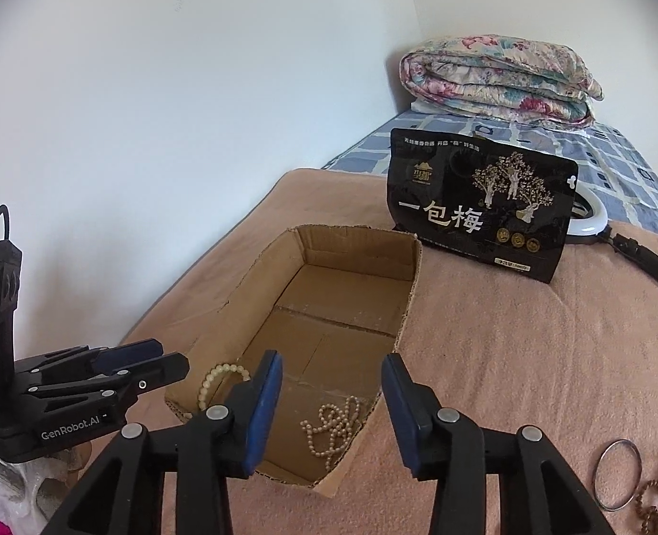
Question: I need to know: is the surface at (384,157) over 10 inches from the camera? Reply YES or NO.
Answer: YES

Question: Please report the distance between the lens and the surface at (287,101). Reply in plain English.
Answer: Estimated at 22.2 inches.

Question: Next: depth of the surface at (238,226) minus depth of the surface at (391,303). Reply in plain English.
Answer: Roughly 8.2 inches.

